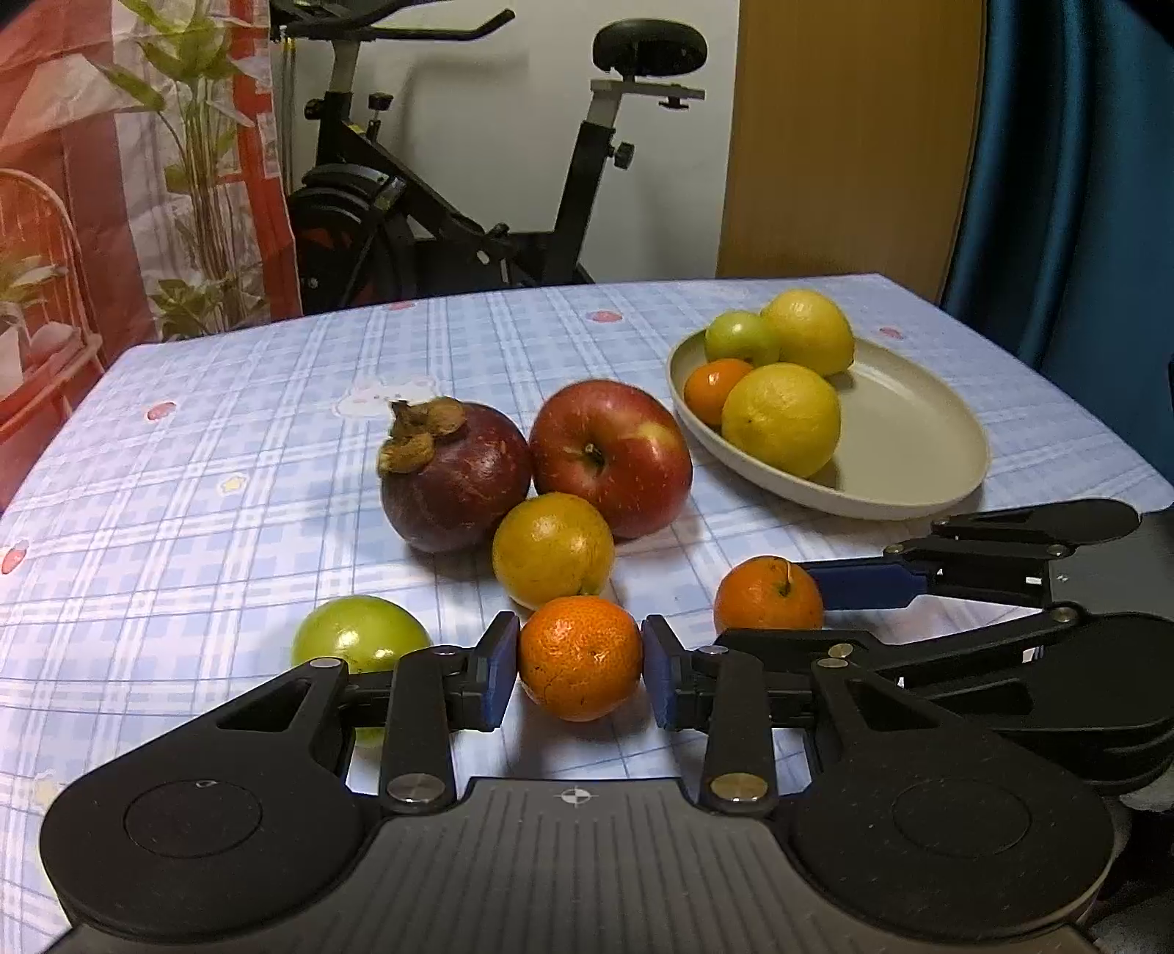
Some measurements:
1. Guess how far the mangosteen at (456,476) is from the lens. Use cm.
19.4 centimetres
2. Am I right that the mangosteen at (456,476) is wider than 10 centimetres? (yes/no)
No
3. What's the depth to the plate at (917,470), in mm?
271 millimetres
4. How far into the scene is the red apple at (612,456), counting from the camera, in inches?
8.1 inches
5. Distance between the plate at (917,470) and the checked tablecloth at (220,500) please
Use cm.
38.5 centimetres
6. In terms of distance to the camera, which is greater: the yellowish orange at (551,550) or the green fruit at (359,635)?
The yellowish orange
